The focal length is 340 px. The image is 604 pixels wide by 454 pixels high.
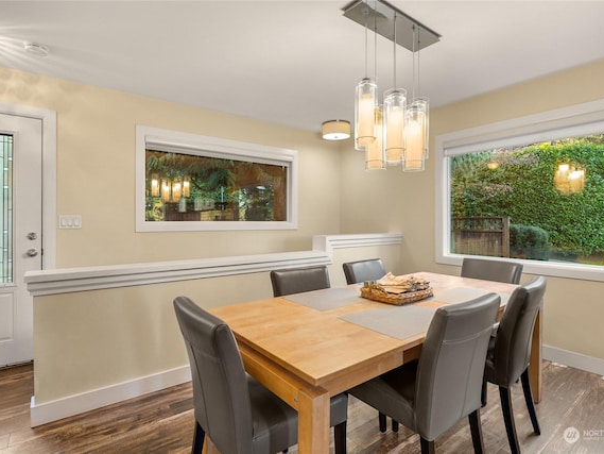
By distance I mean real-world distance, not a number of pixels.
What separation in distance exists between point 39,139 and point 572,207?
4.51 metres

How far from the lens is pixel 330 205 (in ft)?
15.7

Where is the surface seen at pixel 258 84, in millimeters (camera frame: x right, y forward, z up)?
(-388, 3018, 1268)

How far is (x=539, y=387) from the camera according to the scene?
2.19 metres

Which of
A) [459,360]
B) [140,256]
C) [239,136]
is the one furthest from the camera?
[239,136]

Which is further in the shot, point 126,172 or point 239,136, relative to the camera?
point 239,136

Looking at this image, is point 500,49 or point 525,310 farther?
point 500,49

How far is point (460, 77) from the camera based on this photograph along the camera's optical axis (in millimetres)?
2850

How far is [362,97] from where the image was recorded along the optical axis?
1.78 m

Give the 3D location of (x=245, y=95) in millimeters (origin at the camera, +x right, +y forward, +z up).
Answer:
(-543, 3265, 1269)

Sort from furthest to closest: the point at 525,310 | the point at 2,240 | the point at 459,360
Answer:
the point at 2,240 > the point at 525,310 > the point at 459,360

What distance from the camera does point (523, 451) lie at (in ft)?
5.75

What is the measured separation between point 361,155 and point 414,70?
1.83m

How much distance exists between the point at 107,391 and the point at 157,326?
47 centimetres

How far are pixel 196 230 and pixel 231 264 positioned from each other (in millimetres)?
1225

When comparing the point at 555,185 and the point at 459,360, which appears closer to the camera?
the point at 459,360

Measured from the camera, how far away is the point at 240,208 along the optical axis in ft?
13.4

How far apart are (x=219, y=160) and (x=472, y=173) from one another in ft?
9.09

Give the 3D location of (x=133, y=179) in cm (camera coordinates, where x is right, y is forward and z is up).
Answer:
(-162, 325, 46)

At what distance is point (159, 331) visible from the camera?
2355 millimetres

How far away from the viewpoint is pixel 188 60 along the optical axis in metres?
2.57

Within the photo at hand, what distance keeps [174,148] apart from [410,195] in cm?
266

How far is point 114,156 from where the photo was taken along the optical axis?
313cm
